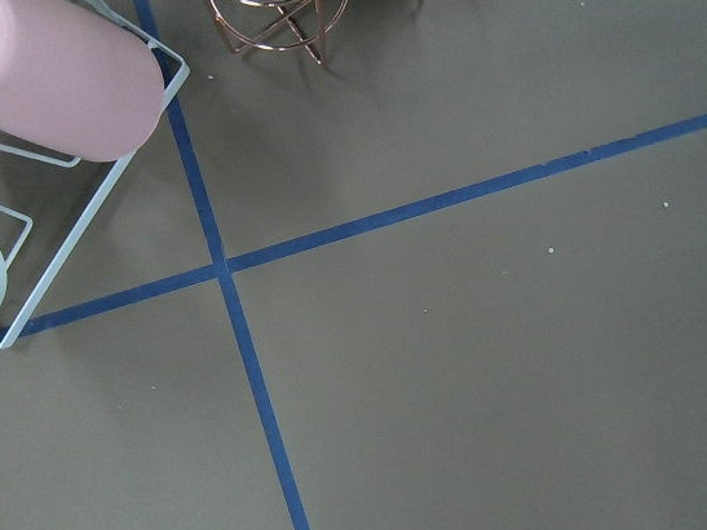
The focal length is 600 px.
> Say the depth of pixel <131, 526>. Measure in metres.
0.411
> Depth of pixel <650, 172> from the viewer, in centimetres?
42.3
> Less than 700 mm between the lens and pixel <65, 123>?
Yep.
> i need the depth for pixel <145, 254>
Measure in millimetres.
414
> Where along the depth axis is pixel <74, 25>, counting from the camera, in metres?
0.290
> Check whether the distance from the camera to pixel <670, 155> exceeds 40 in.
Nope.
